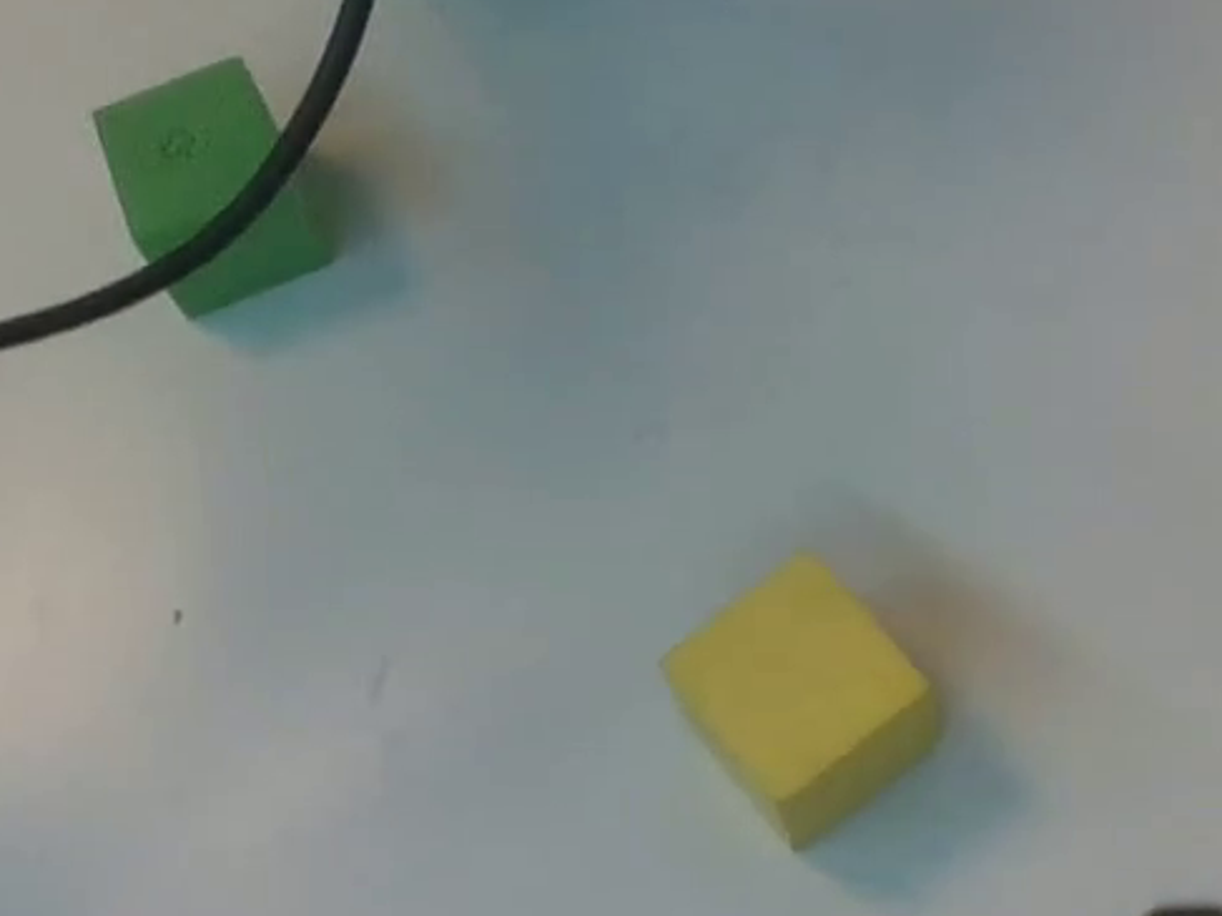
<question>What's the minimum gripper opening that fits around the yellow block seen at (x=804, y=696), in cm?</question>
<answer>3.7cm</answer>
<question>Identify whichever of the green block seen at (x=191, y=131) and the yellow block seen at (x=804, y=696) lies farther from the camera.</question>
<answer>the green block</answer>
